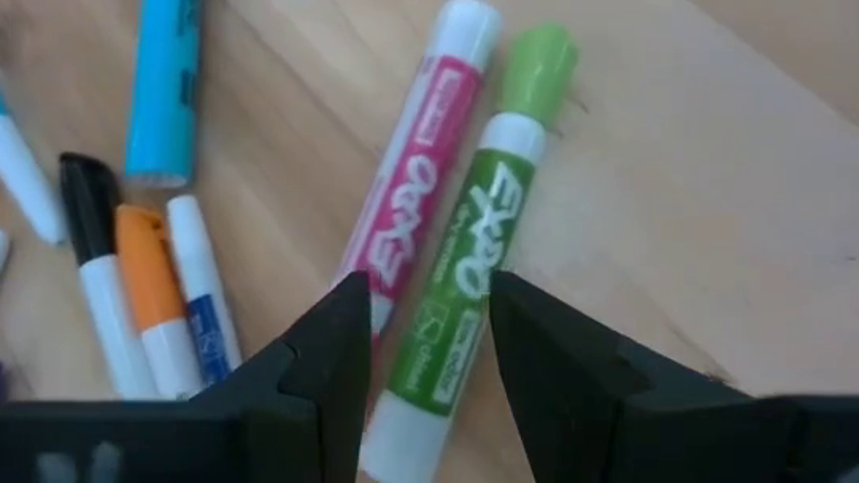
> How far must the end effector move forward until its tips are level with the light blue marker located at [169, 46]?
2.6 in.
> How far must the end effector move forward until its tips are level with the pink Expo marker located at [416, 172]?
1.1 in.
> The pink Expo marker located at [416, 172] is the target. How far do I shift sideways and vertically to align?
Left by 0.1 in, up by 0.6 in.
> side-to-side offset of the light blue marker located at [169, 46] from fingertips
Left by 2.9 in.
